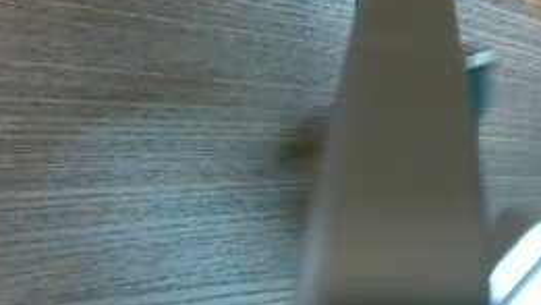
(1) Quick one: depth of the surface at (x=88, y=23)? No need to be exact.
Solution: 0.16 metres.
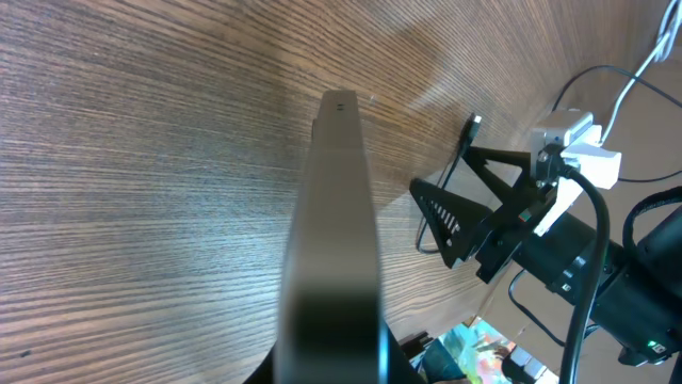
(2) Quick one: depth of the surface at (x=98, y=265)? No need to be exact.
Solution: 0.16 metres.
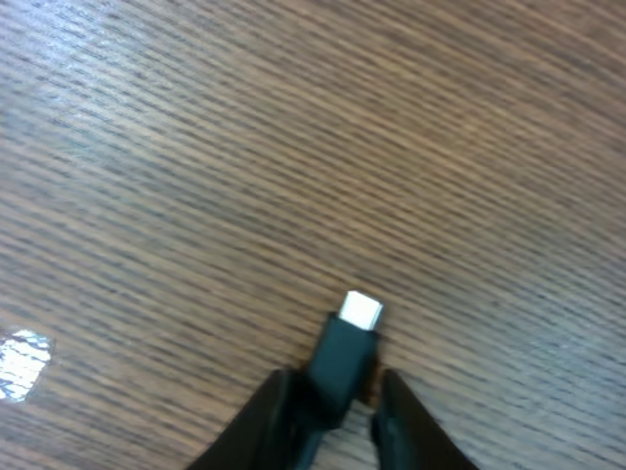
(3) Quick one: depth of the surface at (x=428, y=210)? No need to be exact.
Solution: 0.10 metres.
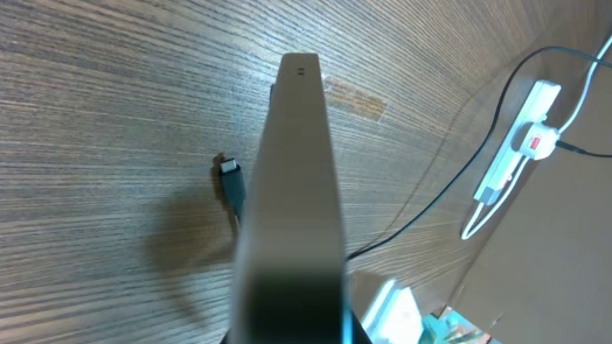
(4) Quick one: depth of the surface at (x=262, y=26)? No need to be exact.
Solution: 0.18 metres.
